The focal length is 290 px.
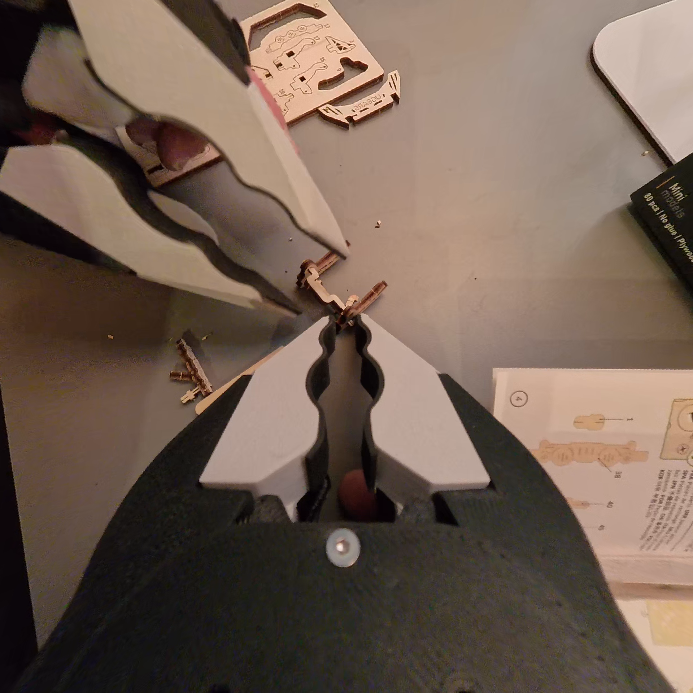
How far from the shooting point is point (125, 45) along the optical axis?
77mm

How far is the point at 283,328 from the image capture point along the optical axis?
0.512 ft

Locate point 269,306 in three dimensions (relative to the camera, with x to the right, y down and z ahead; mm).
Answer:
(-34, -17, 127)

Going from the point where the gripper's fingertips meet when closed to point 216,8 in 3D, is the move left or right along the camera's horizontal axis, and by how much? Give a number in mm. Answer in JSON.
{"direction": "left", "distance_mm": 40}

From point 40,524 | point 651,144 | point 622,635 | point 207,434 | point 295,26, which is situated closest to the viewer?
point 622,635

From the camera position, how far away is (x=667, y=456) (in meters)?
0.110

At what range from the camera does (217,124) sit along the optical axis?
0.293 feet

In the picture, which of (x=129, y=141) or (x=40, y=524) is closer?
(x=40, y=524)

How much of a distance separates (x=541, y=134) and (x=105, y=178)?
0.745 feet

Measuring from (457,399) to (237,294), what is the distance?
0.297ft

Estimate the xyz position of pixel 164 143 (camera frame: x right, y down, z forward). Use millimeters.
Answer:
(-81, -90, 129)

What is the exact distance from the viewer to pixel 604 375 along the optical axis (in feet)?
0.345

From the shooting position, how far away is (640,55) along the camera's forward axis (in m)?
0.184

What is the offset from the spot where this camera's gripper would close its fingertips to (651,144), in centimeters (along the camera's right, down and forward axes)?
(18.3, -10.7, 2.2)

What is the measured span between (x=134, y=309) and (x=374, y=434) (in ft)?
0.514

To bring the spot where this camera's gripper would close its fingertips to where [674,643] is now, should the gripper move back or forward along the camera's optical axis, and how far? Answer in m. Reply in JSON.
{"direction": "back", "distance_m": 0.033}

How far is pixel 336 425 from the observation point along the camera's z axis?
0.475 feet

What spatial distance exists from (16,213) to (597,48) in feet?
1.045

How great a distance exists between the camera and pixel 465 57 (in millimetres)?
192

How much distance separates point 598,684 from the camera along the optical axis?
3.7cm

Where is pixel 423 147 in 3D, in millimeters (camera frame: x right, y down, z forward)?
(48, -122, 179)

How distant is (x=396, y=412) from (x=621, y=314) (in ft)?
0.504

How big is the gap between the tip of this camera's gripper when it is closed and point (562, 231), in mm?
132

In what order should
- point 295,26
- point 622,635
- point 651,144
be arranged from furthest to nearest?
point 295,26, point 651,144, point 622,635

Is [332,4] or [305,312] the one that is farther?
[332,4]

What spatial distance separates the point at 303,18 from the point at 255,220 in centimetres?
15.3

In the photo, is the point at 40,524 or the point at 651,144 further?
the point at 651,144
